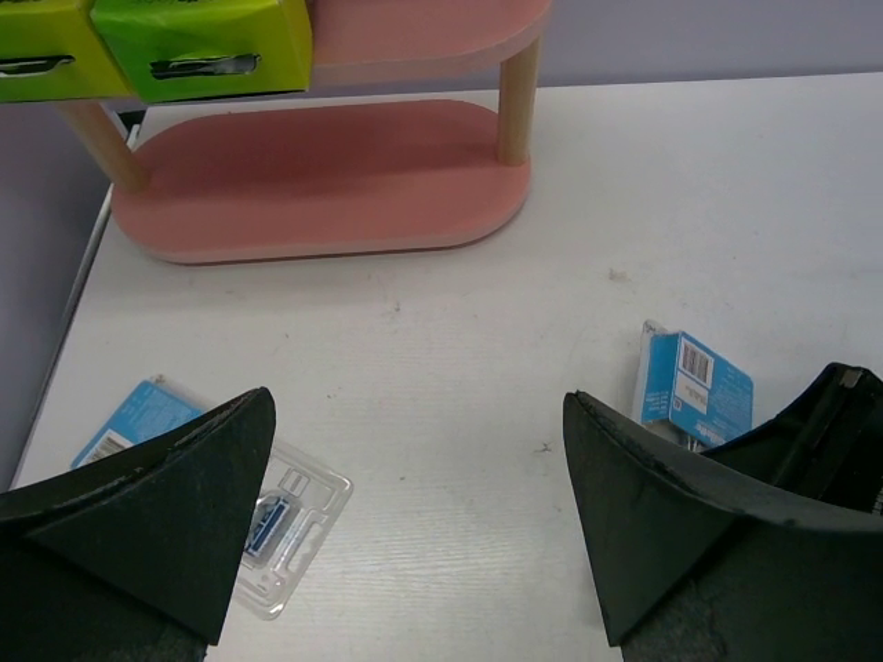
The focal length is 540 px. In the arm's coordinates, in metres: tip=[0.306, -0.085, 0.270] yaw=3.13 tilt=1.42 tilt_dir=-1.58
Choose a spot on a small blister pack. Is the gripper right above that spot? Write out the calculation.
Small blister pack: pixel (301, 499)
Where the gripper would land: (443, 554)
Gap right in the picture ≈ -0.102 m
Gap up in the picture ≈ 0.036 m
Picture right, in the arm's axes = (cos(yaw), sin(yaw)) = (cos(3.13), sin(3.13)) = (-1.000, 0.012)
Picture up, in the arm's axes = (-sin(yaw), cos(yaw)) = (-0.012, -1.000)
Move = gap right × picture right + gap up × picture up = -0.102 × (-1.000, 0.012) + 0.036 × (-0.012, -1.000) = (0.102, -0.037) m
New position = tip + move = (0.306, -0.085) + (0.102, -0.037) = (0.408, -0.122) m
Length of the move = √(0.102² + (-0.037)²) = 0.109 m
Lined up (within 0.02 m)? 0.109 ≥ 0.02, so no
